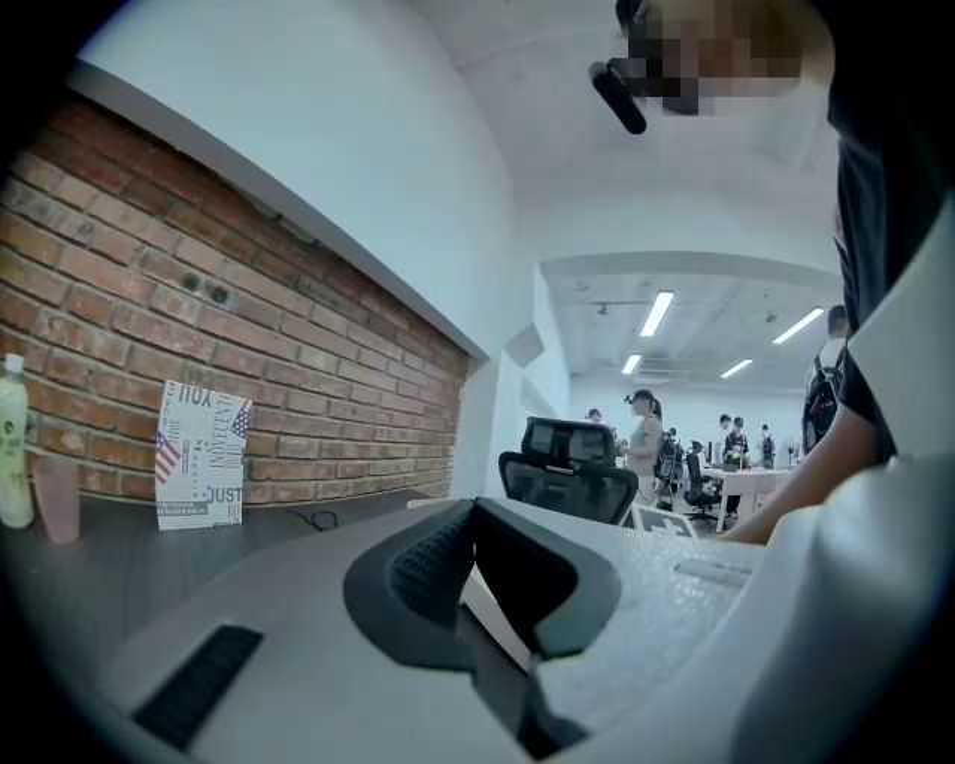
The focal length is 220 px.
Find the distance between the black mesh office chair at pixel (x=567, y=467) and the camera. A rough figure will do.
715 mm.
